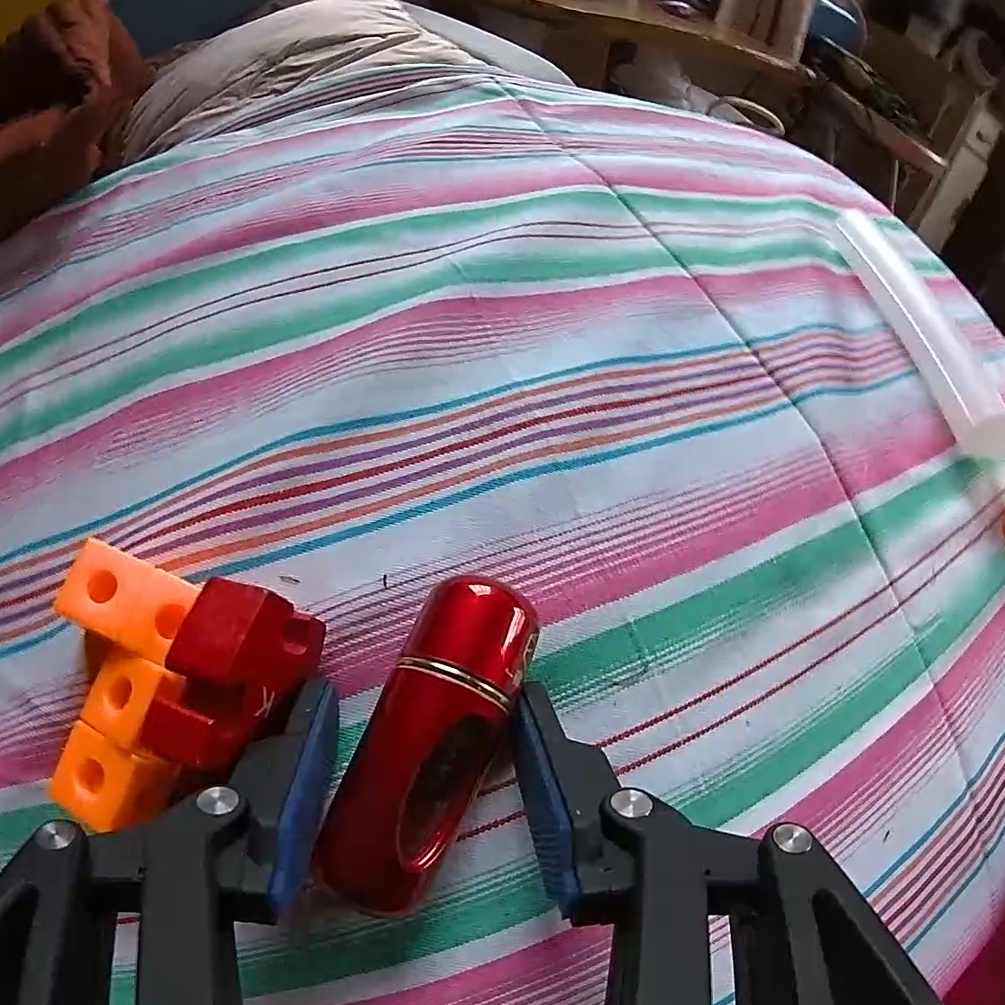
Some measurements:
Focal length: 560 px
Jaw opening for the glossy red capsule seen at x=434, y=752?
Approximately 2.4cm
What's the depth of the orange blocks seen at x=110, y=707 in this frame?
Approximately 10.1cm
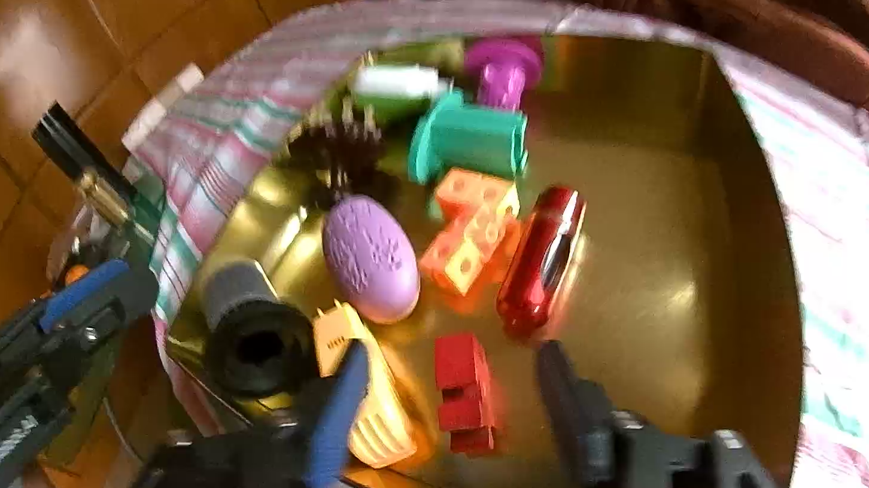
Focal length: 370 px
Jaw opening for the shiny red toy car seen at x=541, y=259?
Approximately 2.7cm
What's the depth of the shiny red toy car seen at x=541, y=259 in this frame?
Approximately 16.0cm
